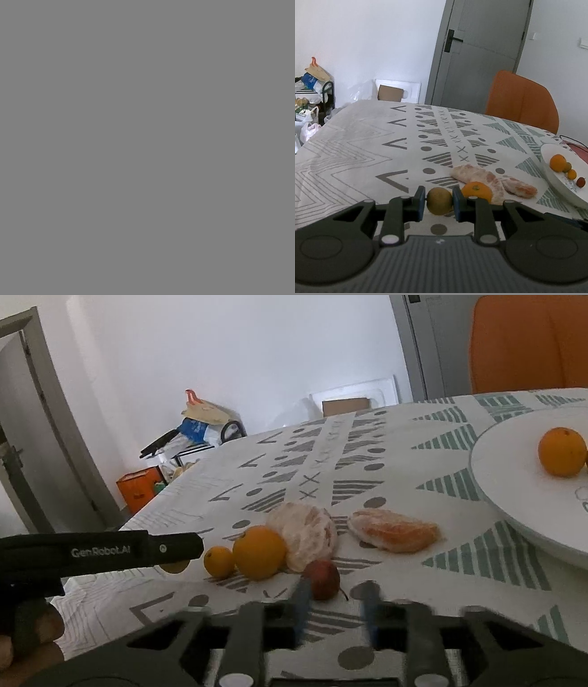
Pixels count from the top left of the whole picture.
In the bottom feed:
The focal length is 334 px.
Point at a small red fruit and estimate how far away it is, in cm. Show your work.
Position in the image: (323, 579)
Edge pixels: (314, 561), (332, 598)
Apparent size = √((332 − 314)² + (598 − 561)²) = 41 px
True size ≈ 2.5 cm
Distance from the camera = focal length × true size / apparent size = 334 × 2.5 / 41 = 20.4 cm
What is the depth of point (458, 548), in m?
0.204
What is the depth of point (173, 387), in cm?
190.1
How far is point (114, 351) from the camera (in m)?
1.824
